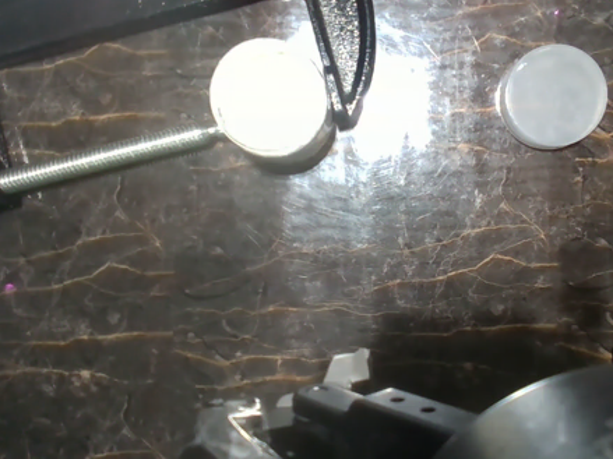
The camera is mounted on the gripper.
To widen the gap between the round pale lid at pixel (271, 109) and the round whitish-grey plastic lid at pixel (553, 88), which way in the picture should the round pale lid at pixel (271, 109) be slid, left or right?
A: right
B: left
B
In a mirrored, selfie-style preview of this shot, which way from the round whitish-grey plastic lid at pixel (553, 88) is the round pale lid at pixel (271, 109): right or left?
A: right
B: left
A
